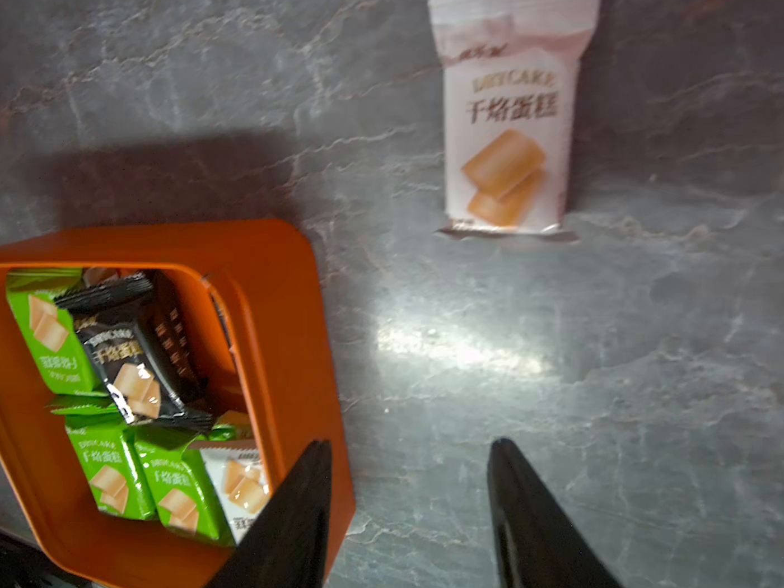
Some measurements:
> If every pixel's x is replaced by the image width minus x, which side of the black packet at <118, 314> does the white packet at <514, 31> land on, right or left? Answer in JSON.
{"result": "left"}
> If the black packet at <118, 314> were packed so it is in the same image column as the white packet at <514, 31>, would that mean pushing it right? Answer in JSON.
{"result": "yes"}
